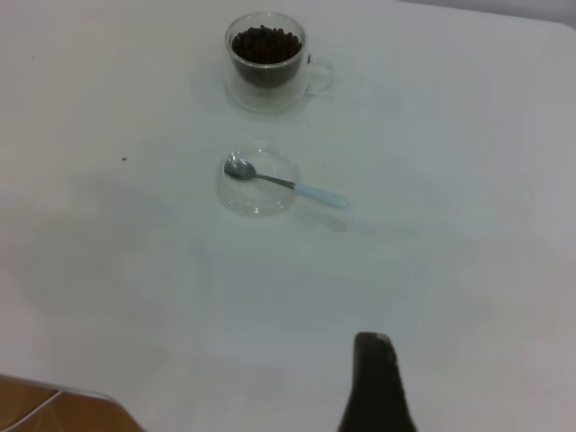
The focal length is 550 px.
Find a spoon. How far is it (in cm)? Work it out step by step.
Location: (238, 168)
Edges: (224, 164), (346, 205)
Apparent span = √((346 − 224)² + (205 − 164)²) = 129 px
Actual span ≈ 13.5 cm
Depth = focal length × actual span / apparent span = 550 × 13.5 / 129 = 57.6 cm
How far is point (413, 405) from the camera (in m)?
0.455
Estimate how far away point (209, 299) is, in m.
0.502
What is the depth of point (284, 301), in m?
0.501
